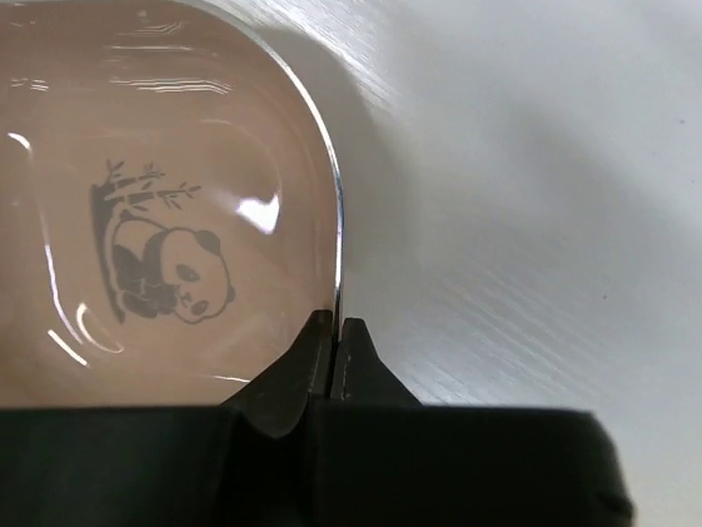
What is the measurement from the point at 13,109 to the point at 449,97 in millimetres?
136

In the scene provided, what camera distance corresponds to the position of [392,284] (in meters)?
0.16

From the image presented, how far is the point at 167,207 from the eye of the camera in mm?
158

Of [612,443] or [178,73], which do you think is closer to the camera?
[612,443]

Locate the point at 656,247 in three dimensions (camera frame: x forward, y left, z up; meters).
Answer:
(0.150, -0.095, 0.005)

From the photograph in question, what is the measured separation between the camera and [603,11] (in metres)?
0.13

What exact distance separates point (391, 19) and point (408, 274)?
0.08 metres

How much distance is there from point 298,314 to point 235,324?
22mm

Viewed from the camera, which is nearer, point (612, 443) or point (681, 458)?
point (612, 443)

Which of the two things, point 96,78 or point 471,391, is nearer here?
point 96,78

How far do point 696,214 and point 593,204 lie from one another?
0.102 feet

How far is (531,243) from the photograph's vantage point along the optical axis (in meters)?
0.15

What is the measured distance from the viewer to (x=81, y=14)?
0.471 feet

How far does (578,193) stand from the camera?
5.78 inches

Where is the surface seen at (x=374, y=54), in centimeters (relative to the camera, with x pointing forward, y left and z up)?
(13.9, -0.7, 5.9)

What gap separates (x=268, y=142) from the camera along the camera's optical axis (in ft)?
0.50

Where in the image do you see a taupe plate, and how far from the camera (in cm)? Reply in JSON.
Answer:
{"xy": [148, 215], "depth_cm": 15.9}

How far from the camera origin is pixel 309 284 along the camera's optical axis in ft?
0.53
